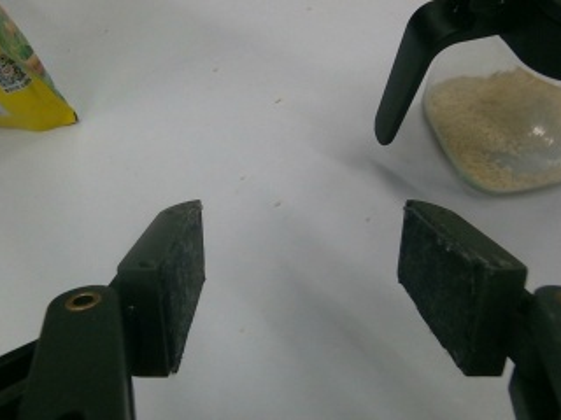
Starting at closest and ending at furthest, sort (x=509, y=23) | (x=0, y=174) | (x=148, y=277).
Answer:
1. (x=148, y=277)
2. (x=509, y=23)
3. (x=0, y=174)

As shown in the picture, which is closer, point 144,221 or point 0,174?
point 144,221

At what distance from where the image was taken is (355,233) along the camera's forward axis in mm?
169

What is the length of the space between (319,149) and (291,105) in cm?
3.5

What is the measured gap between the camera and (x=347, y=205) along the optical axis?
17.6 cm

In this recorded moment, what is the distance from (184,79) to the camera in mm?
229

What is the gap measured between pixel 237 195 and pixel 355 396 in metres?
0.100

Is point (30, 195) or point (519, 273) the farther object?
point (30, 195)

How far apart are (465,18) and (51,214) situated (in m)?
0.195

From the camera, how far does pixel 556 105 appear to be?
7.69 inches

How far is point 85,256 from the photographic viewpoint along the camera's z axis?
6.80 inches

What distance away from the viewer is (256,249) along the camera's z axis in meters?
0.169

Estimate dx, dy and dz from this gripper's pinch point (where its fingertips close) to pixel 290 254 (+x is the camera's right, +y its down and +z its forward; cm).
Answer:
(-0.2, 1.3, 5.4)

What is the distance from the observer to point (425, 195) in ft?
0.578

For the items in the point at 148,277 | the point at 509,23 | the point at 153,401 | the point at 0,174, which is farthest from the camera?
the point at 0,174

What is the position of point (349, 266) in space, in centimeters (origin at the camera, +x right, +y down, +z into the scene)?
(2.9, 2.4, 16.1)

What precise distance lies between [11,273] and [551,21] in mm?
225

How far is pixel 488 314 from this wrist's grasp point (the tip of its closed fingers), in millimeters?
54

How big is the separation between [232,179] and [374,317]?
0.303 feet

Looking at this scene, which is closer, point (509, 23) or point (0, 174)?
point (509, 23)

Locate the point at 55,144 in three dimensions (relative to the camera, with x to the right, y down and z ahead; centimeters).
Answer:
(-12.7, -3.7, 21.1)

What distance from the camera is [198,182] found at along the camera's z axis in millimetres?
190

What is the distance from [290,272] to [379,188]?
0.059 metres

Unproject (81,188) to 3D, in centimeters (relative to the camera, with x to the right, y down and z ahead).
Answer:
(-10.3, -1.1, 19.4)

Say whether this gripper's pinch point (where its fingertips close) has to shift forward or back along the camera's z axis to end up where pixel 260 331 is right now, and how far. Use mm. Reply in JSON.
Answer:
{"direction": "forward", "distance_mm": 38}

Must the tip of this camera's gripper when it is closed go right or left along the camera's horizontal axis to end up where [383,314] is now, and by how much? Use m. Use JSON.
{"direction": "right", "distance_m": 0.034}

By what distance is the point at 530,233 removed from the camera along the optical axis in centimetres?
16.2
